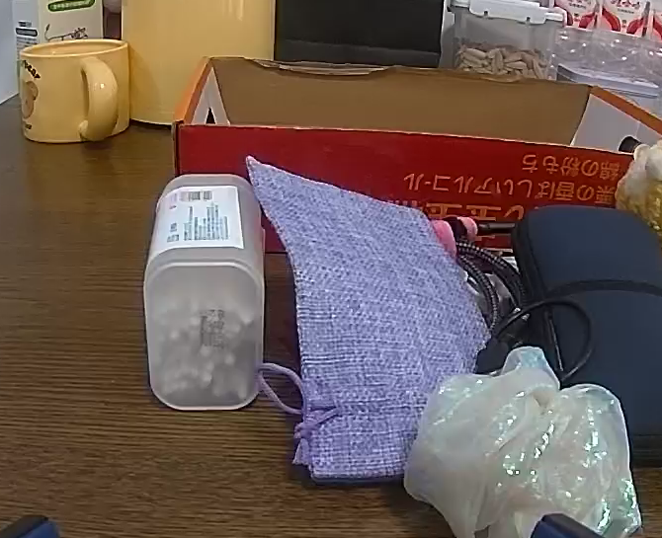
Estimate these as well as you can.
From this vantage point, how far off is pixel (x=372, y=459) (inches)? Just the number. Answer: 9.0
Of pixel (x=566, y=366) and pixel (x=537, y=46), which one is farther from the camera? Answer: pixel (x=537, y=46)
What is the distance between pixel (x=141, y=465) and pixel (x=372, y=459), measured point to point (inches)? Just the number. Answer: 3.1
